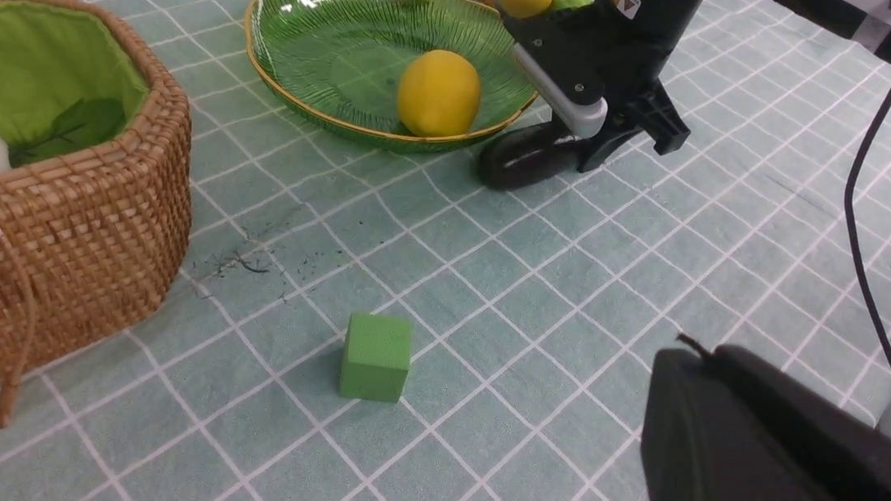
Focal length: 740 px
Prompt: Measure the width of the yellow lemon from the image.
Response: 6.4 cm

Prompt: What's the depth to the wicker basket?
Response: 34.0 cm

